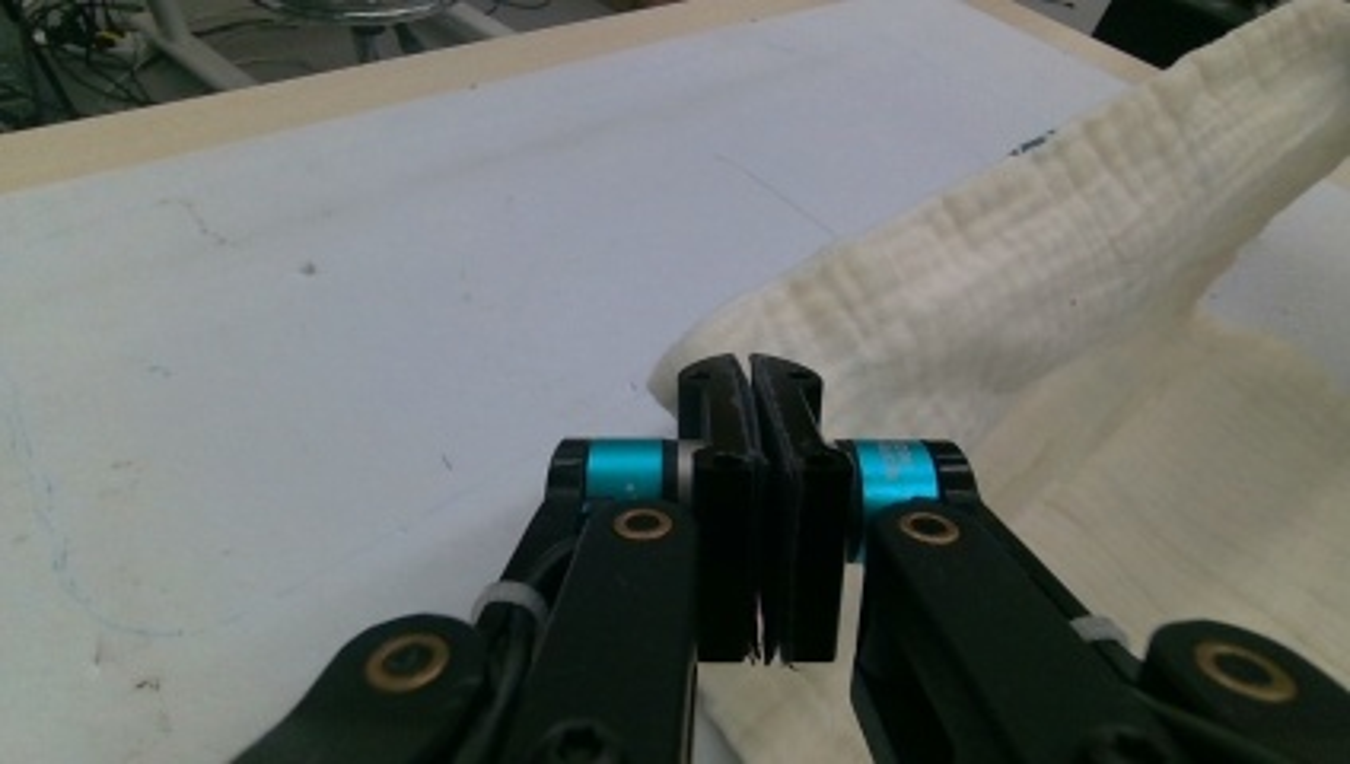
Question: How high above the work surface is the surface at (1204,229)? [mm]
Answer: About 74 millimetres

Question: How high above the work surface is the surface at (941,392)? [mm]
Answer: About 50 millimetres

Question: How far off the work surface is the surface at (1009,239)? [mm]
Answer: About 79 millimetres

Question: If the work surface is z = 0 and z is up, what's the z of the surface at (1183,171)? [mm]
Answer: About 88 millimetres

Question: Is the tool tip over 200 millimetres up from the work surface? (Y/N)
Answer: N

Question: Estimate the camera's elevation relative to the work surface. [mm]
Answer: About 178 millimetres

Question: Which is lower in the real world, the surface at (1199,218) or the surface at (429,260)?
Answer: The surface at (429,260)

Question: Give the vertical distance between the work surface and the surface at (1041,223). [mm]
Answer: About 80 millimetres

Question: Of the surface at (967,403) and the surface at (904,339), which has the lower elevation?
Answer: The surface at (967,403)

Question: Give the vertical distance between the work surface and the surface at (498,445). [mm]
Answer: About 0 millimetres

